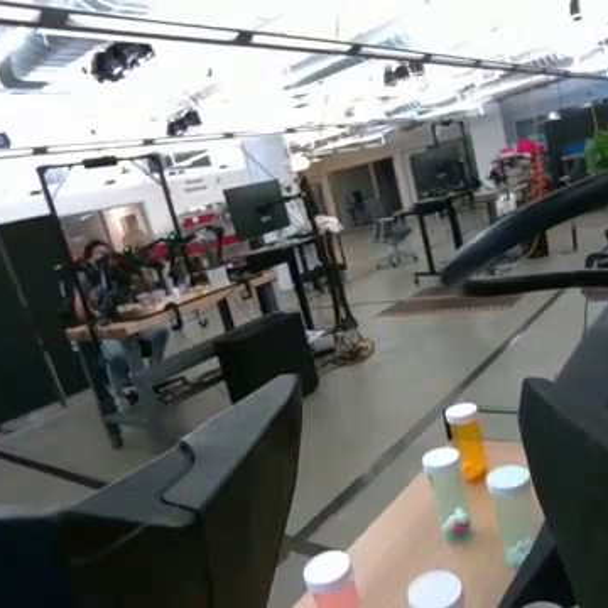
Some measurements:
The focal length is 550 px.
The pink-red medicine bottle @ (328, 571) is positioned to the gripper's left.
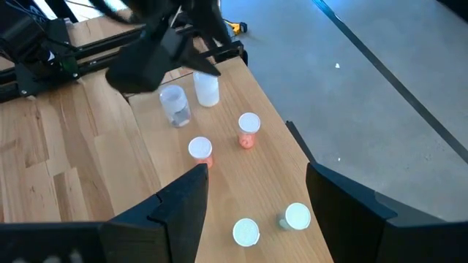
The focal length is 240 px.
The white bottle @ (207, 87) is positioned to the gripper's left.
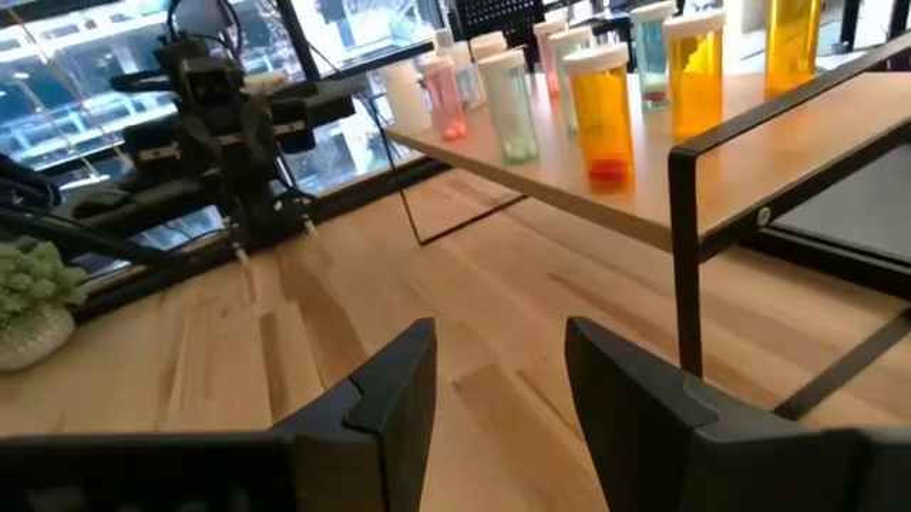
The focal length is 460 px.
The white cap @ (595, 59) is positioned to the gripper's right.
